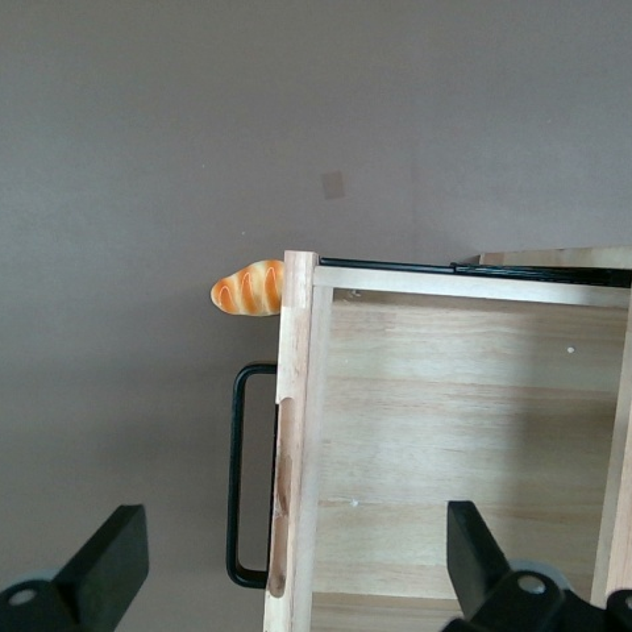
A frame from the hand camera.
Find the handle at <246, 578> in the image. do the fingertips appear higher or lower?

Higher.

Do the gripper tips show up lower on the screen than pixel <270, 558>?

No.

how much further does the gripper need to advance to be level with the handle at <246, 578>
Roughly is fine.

8 in.

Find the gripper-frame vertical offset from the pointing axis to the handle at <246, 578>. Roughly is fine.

Down: 7 in.

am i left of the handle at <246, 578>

No.

